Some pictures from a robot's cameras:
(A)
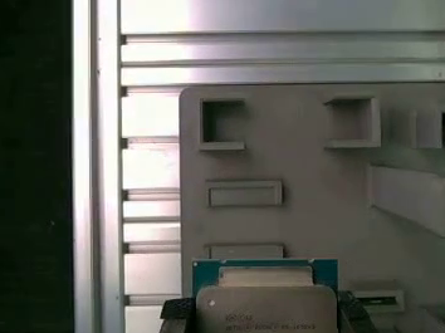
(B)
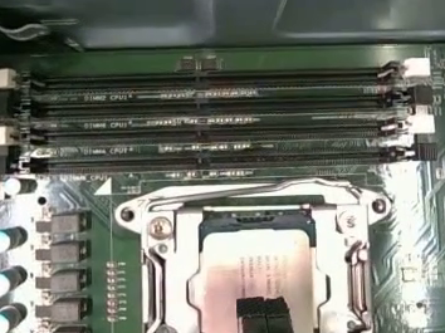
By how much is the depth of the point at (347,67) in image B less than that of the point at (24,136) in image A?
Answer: 40.3 inches
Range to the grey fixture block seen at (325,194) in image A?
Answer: 14.9 inches
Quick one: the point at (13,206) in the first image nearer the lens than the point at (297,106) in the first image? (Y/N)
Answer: N
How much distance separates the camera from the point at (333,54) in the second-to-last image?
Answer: 15.0 inches
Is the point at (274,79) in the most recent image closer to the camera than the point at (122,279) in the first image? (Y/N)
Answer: Y
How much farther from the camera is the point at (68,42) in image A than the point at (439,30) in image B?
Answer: 40.1 inches
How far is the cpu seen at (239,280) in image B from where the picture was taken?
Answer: 7.1 inches
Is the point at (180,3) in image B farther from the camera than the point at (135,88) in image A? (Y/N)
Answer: N
